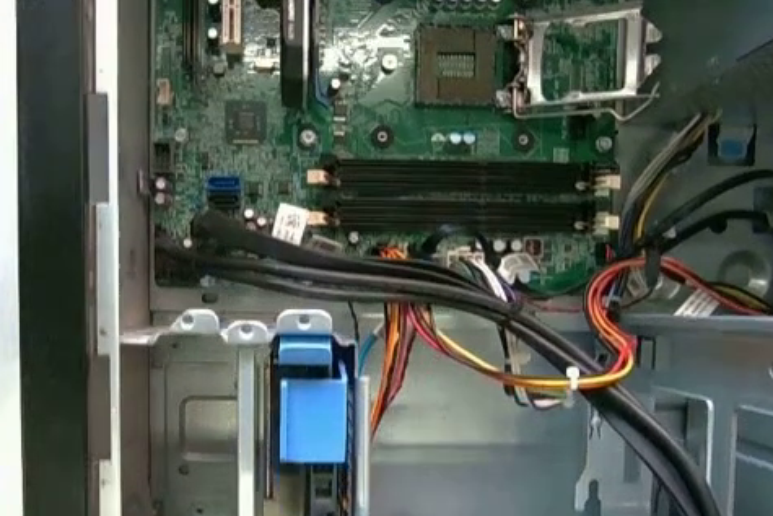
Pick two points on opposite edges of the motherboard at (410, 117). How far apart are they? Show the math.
Real size ≈ 24.3 cm
Opposite edges: (154, 115), (614, 119)
Size in the image = √((614 − 154)² + (119 − 115)²) = 460 px
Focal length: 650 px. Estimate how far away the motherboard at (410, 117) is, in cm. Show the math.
Distance = focal length × real size / size in the image = 650 × 24.3 / 460 = 34.3 cm
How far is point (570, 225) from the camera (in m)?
0.34
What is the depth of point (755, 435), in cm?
30.1
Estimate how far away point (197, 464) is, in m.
0.36
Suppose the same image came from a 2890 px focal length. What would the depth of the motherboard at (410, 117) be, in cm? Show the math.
Distance = focal length × real size / size in the image = 2890 × 24.3 / 460 = 152.7 cm
